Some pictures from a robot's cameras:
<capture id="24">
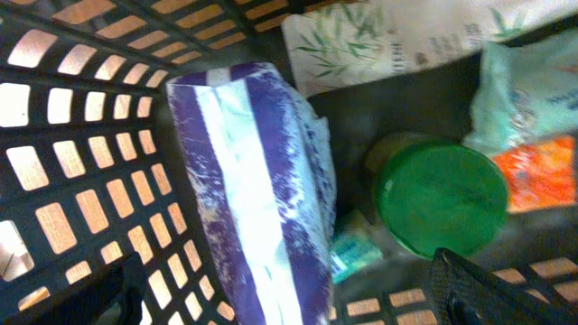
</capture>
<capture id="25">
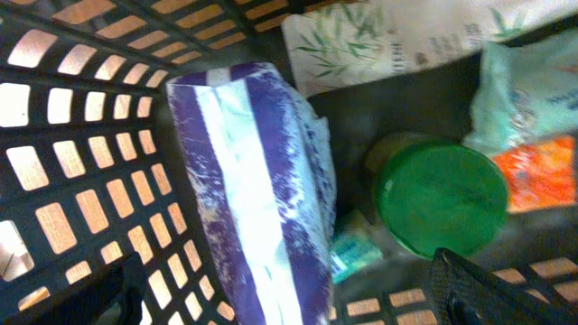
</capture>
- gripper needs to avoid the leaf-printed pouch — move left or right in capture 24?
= left
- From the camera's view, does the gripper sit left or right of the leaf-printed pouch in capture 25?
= left
